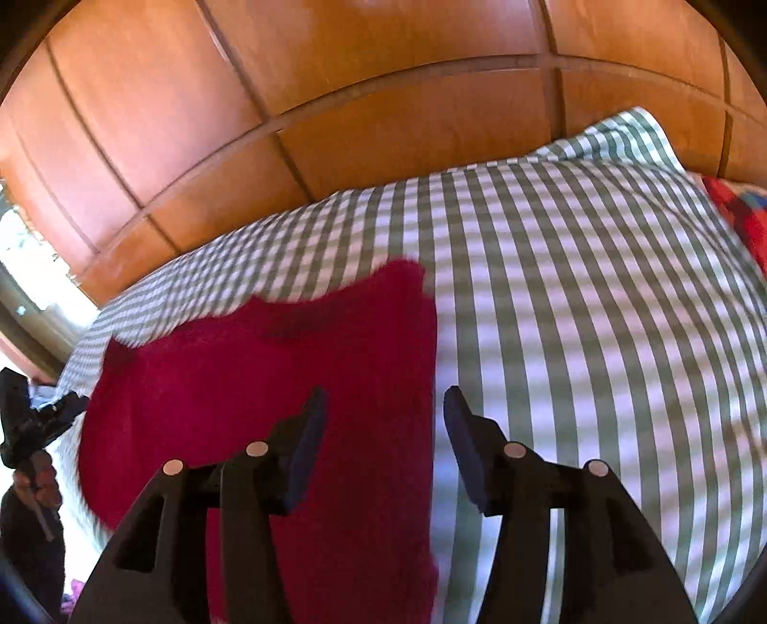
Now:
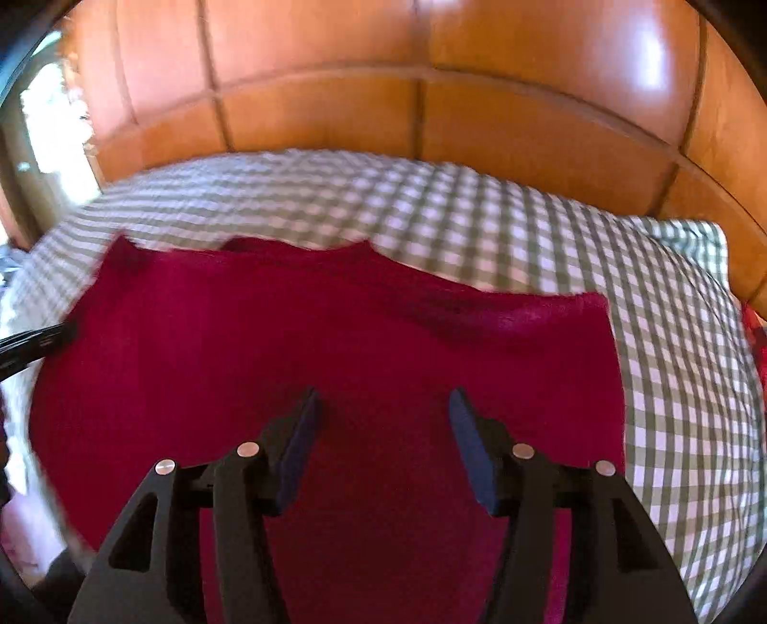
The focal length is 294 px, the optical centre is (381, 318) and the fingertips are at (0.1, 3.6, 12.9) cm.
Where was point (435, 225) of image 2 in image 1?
[313, 250]
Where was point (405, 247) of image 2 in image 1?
[291, 281]
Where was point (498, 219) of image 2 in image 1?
[364, 223]
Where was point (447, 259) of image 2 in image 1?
[320, 276]
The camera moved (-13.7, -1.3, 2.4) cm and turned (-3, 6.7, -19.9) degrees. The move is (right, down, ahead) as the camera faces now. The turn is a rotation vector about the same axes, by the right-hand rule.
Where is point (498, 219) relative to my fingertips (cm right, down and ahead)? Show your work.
Same point in image 1: (364, 223)
Lens distortion: too large to triangulate
Depth by eye: about 27.2 cm
Right of the camera: about 12.0 cm
Down from the camera: about -10.1 cm
From the fingertips = (right, down, depth) - fingertips = (12.0, -10.1, 27.2) - (0.1, 3.6, 12.9) = (11.9, -13.7, 14.3) cm
Between the fingers? no
